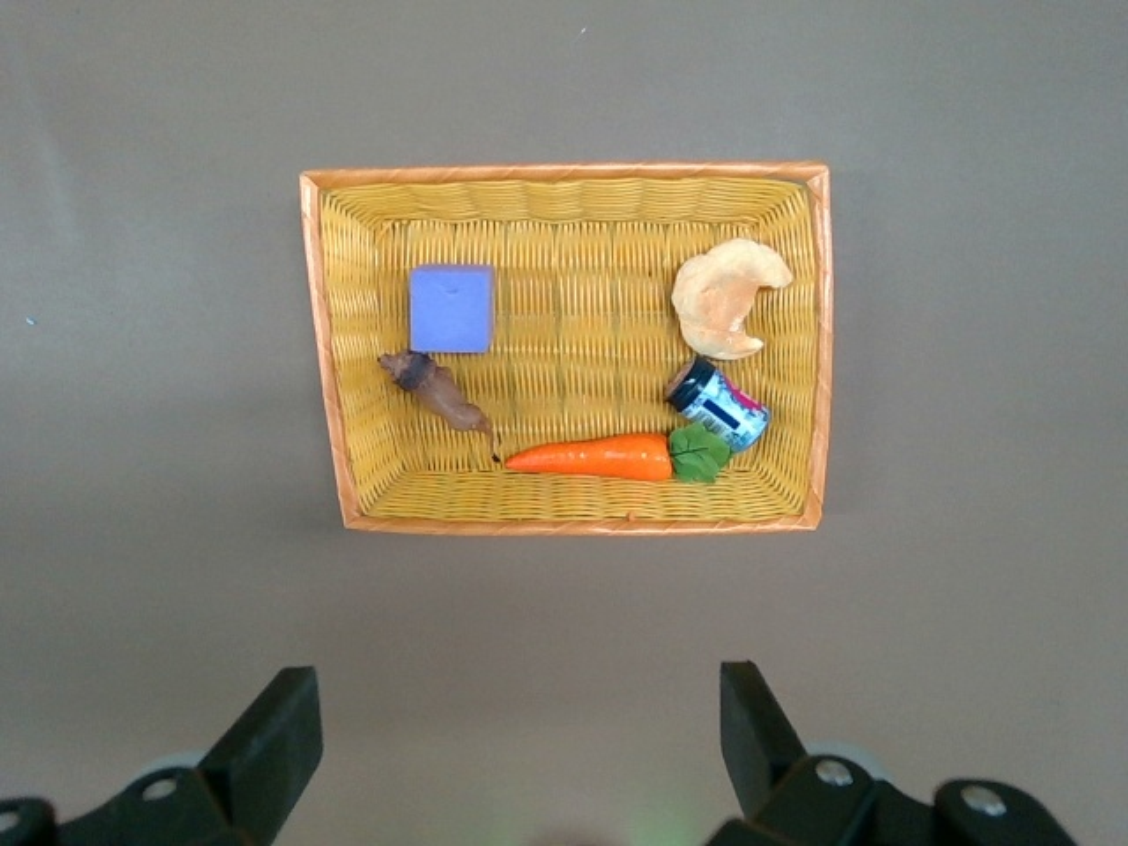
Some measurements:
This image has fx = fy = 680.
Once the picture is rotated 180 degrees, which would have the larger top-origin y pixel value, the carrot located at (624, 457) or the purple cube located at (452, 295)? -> the purple cube
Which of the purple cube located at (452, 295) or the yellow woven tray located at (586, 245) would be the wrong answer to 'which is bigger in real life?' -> the purple cube
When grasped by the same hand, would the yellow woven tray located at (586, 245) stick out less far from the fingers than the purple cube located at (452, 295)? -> no
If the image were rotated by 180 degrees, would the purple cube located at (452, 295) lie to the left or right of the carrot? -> right
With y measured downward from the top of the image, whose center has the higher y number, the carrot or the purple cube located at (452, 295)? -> the carrot
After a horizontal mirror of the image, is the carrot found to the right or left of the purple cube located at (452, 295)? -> left
